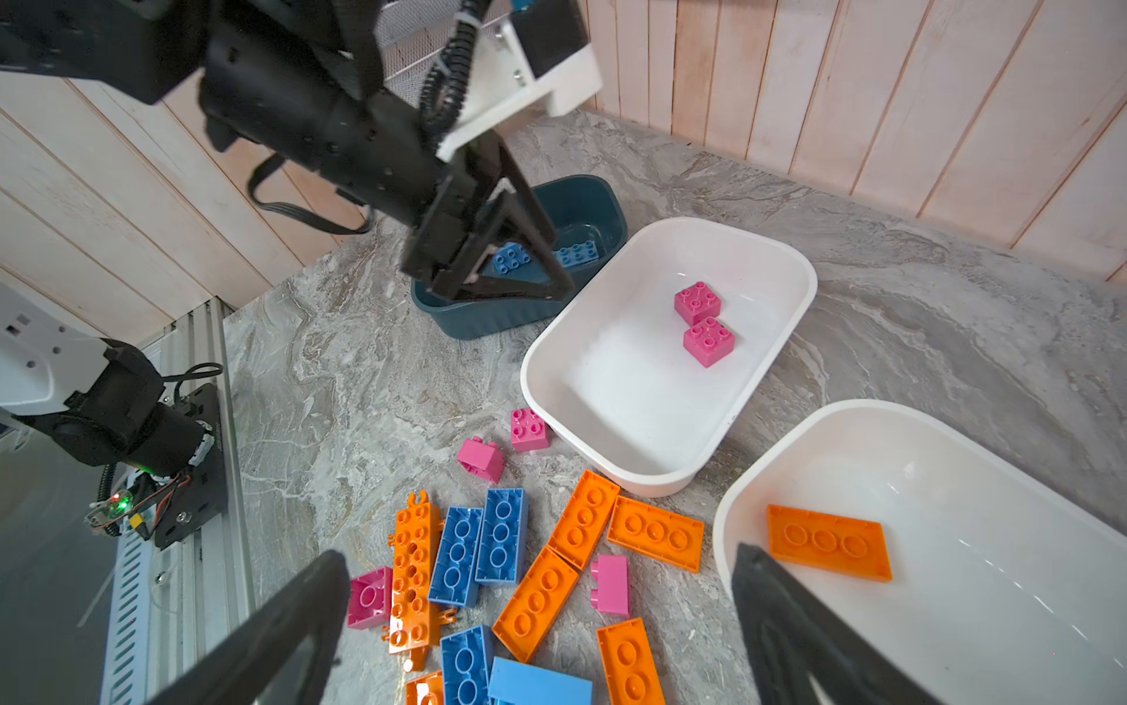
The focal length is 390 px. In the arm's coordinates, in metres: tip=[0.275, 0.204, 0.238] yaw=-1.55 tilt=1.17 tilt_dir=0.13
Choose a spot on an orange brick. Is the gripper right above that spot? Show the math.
Orange brick: at (542, 593)
Spot straight below the gripper: (613, 647)
Gap right in the picture ≈ -0.046 m
Gap up in the picture ≈ 0.031 m
Picture right, in the arm's axes = (cos(yaw), sin(yaw)) = (cos(-1.55), sin(-1.55)) = (0.021, -1.000)
Picture up, in the arm's axes = (-sin(yaw), cos(yaw)) = (1.000, 0.021)
Move = gap right × picture right + gap up × picture up = -0.046 × (0.021, -1.000) + 0.031 × (1.000, 0.021) = (0.030, 0.047) m
Goal = tip + move = (0.275, 0.204) + (0.030, 0.047) = (0.305, 0.251) m
Distance to move = √(0.030² + 0.047²) = 0.056 m
Lined up (within 0.02 m)? 0.056 ≥ 0.02, so no
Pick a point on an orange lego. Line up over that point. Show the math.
Orange lego: at (816, 539)
Spot straight below the gripper: (613, 647)
Gap right in the picture ≈ 0.140 m
Gap up in the picture ≈ 0.050 m
Picture right, in the arm's axes = (cos(yaw), sin(yaw)) = (cos(-1.55), sin(-1.55)) = (0.021, -1.000)
Picture up, in the arm's axes = (-sin(yaw), cos(yaw)) = (1.000, 0.021)
Move = gap right × picture right + gap up × picture up = 0.140 × (0.021, -1.000) + 0.050 × (1.000, 0.021) = (0.053, -0.139) m
Goal = tip + move = (0.275, 0.204) + (0.053, -0.139) = (0.328, 0.065) m
Distance to move = √(0.053² + (-0.139)²) = 0.149 m
Lined up to begin with (within 0.02 m)? 0.149 ≥ 0.02, so no
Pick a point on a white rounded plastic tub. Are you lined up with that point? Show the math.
White rounded plastic tub: at (620, 390)
Spot straight below the gripper: (613, 647)
Gap right in the picture ≈ 0.030 m
Gap up in the picture ≈ 0.185 m
Picture right, in the arm's axes = (cos(yaw), sin(yaw)) = (cos(-1.55), sin(-1.55)) = (0.021, -1.000)
Picture up, in the arm's axes = (-sin(yaw), cos(yaw)) = (1.000, 0.021)
Move = gap right × picture right + gap up × picture up = 0.030 × (0.021, -1.000) + 0.185 × (1.000, 0.021) = (0.186, -0.026) m
Goal = tip + move = (0.275, 0.204) + (0.186, -0.026) = (0.461, 0.178) m
Distance to move = √(0.186² + (-0.026)²) = 0.188 m
Lined up (within 0.02 m)? 0.188 ≥ 0.02, so no
